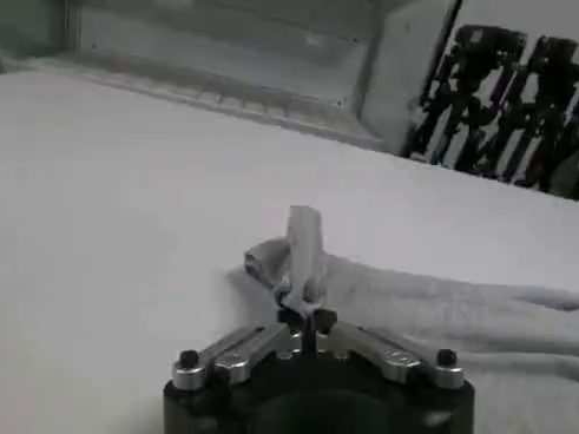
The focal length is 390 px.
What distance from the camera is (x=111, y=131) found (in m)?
0.433

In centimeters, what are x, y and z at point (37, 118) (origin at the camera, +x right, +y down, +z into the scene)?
(-27.1, -10.6, 41.0)

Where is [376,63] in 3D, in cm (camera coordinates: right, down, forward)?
(26.3, -46.4, 118.2)

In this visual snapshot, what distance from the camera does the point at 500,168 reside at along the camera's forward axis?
1.240 meters

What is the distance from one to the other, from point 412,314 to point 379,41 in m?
1.149

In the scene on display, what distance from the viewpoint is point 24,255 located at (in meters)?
0.220

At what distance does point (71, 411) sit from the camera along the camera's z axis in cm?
14.9

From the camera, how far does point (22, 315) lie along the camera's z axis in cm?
18.3

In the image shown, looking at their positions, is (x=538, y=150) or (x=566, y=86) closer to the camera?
(x=566, y=86)

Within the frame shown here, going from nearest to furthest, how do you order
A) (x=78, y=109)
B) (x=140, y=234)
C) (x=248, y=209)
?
(x=140, y=234)
(x=248, y=209)
(x=78, y=109)

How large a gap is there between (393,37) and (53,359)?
1157 mm

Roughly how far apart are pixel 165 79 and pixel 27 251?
92.6 cm

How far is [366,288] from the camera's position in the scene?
25.5 centimetres

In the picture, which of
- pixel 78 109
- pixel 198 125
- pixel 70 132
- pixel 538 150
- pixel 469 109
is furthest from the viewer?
pixel 538 150

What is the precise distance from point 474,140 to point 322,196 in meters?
0.781

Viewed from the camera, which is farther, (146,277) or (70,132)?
(70,132)

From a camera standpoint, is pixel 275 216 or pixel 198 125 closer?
pixel 275 216

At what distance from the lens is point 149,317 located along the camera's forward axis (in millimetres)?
204

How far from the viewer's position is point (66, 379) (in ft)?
0.527

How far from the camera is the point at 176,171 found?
1.249ft

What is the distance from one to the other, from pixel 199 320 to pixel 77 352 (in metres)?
0.061

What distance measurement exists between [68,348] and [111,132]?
0.314 meters

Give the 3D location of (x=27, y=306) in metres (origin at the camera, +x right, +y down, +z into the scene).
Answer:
(-0.130, 0.044, 0.189)
